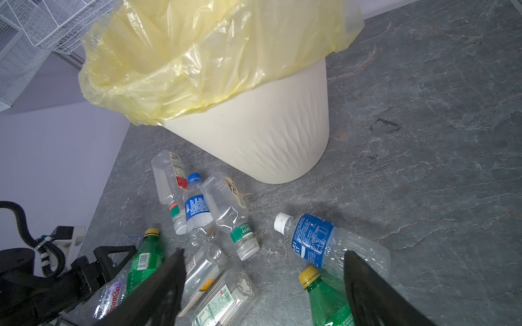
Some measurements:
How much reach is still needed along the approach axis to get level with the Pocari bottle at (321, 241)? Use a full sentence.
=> Along the gripper's pointing direction, the Pocari bottle at (321, 241) lies ahead of the fingertips by 11.6 cm.
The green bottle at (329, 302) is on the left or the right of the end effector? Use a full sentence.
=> The green bottle at (329, 302) is positioned to the gripper's right.
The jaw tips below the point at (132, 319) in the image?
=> No.
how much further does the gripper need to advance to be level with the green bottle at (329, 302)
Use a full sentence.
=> The forward offset of the green bottle at (329, 302) from the gripper's fingertips along the approach axis is 7.2 cm.
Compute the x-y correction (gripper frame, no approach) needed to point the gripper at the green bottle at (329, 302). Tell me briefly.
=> Move the gripper 8.7 cm right and 18.1 cm down.
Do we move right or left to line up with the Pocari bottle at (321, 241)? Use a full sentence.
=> Relative to the gripper, the Pocari bottle at (321, 241) is on the right.
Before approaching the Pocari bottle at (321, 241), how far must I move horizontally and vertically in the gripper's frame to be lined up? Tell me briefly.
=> Move 8.3 cm right and 12.6 cm down.
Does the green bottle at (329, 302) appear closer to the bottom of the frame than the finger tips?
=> Yes.
